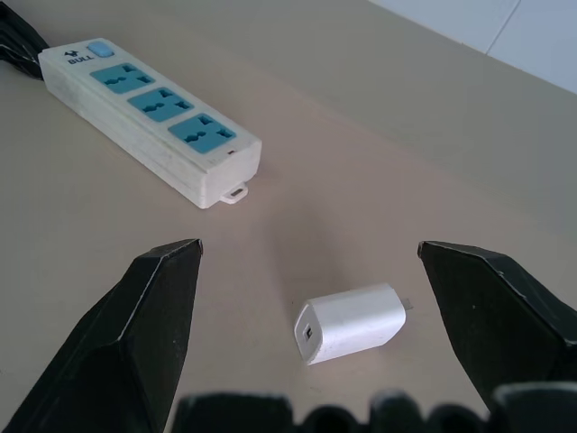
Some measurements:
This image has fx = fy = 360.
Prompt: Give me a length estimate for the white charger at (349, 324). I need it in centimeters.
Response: 6.0 cm

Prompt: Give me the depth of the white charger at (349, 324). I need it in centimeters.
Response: 17.4 cm

